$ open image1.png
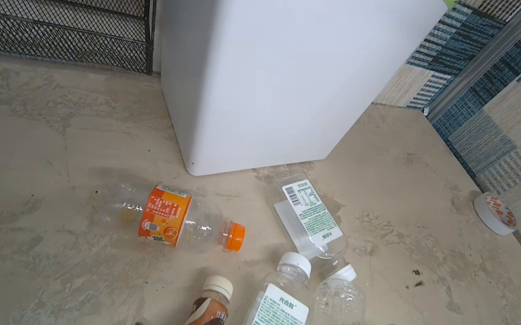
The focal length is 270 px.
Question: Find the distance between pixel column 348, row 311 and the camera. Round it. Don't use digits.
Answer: Twenty-nine centimetres

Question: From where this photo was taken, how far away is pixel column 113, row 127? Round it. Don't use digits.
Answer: Forty centimetres

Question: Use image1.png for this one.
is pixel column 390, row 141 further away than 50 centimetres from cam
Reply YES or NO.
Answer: YES

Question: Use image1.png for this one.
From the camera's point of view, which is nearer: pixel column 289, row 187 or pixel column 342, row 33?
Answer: Pixel column 342, row 33

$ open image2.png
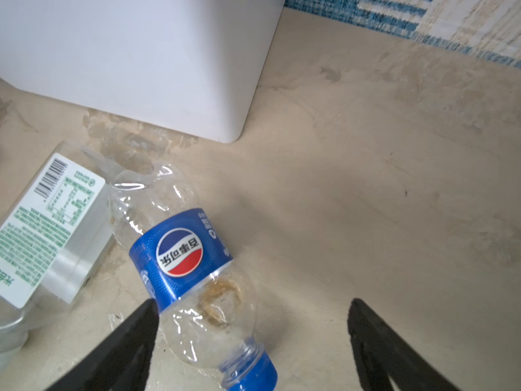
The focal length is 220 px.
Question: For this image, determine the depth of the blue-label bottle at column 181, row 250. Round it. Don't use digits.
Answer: Thirteen centimetres

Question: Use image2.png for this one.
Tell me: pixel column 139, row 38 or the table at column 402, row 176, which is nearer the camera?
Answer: Pixel column 139, row 38

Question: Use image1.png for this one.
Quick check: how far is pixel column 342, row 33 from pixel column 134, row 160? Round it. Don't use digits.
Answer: Thirty centimetres

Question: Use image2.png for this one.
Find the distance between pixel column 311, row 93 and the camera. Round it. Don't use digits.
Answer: Twenty-two centimetres

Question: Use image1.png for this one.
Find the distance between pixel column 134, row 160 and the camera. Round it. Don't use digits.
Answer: Thirty-eight centimetres

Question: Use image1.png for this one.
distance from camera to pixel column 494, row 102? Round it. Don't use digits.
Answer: Sixty-nine centimetres

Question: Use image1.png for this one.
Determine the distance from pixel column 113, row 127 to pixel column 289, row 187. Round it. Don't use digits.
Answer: Twenty-six centimetres

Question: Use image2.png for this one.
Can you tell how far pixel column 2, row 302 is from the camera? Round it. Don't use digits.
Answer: Fourteen centimetres

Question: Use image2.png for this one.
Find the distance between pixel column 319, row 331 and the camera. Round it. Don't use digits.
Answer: Seventeen centimetres

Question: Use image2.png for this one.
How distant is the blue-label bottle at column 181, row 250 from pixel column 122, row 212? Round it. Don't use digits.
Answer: Five centimetres

